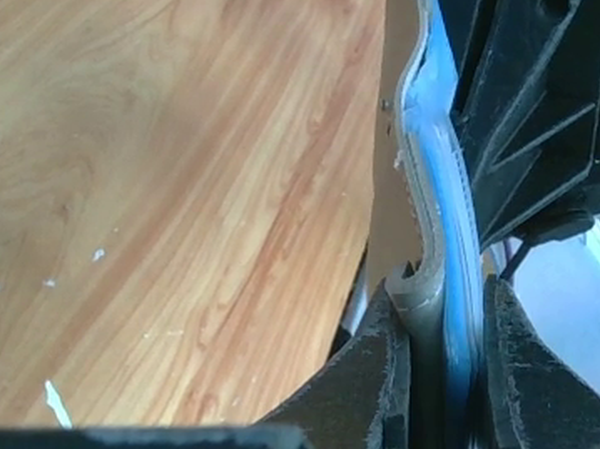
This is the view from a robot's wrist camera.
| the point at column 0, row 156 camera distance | 31.5 centimeters. |
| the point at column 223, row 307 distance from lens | 37.5 centimeters. |
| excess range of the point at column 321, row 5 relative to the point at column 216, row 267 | 16.5 centimeters. |
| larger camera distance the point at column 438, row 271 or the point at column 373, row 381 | The point at column 438, row 271. |
